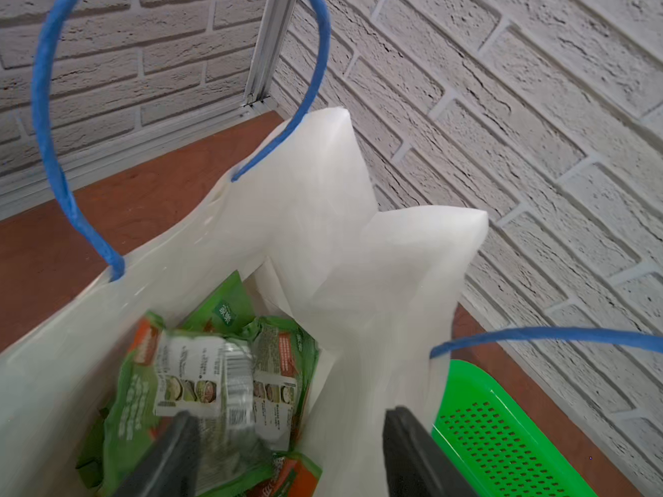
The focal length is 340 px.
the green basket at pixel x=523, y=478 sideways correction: Right by 25.3 cm.
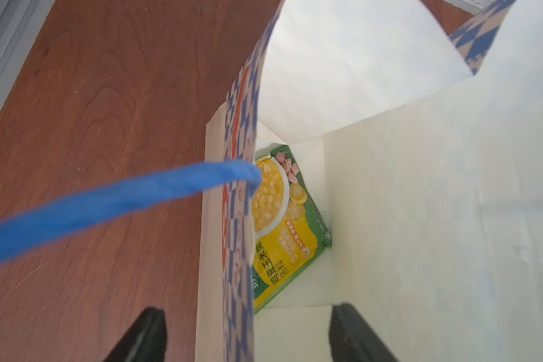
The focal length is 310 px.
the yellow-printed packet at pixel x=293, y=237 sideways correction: Right by 4.5 cm.
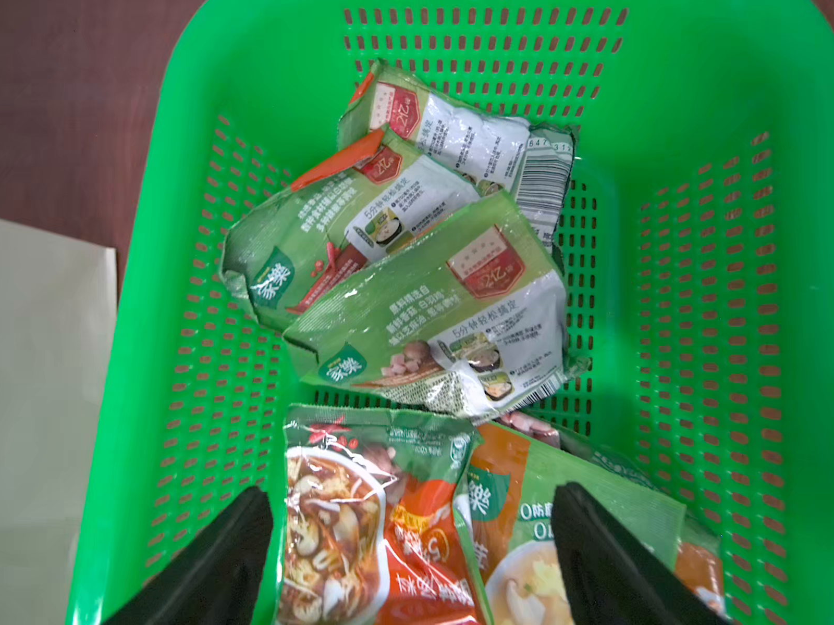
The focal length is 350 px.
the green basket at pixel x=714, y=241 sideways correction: Right by 13.3 cm.
